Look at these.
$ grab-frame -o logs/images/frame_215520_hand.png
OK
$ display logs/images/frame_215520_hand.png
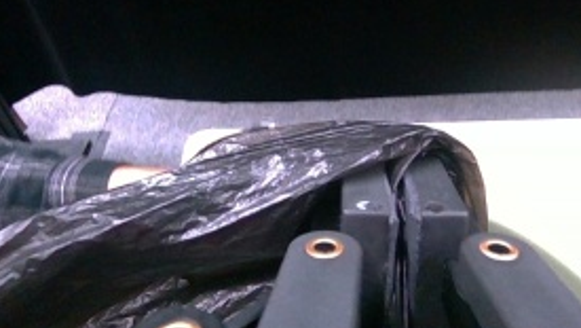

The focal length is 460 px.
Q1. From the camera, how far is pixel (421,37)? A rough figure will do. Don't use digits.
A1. one thousand one hundred eighty-one millimetres

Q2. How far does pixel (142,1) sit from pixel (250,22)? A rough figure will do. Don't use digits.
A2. two hundred seventy-one millimetres

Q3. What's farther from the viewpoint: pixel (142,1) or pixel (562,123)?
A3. pixel (142,1)

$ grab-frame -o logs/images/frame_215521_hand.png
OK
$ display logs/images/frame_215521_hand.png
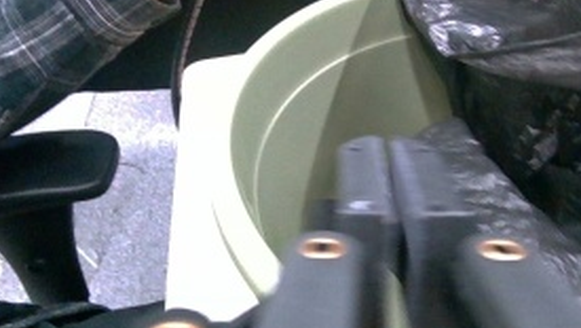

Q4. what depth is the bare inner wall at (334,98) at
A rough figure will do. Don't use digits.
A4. two hundred thirty-five millimetres

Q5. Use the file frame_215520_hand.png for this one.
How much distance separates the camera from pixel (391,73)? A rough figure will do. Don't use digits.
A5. one thousand two hundred sixty-six millimetres

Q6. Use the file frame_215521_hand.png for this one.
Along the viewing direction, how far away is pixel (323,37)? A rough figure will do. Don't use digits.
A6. two hundred twenty-one millimetres

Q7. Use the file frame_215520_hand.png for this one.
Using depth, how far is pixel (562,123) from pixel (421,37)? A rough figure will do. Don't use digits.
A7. six hundred eighty millimetres

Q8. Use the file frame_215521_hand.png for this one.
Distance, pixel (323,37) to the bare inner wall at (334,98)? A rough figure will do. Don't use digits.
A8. thirty-two millimetres

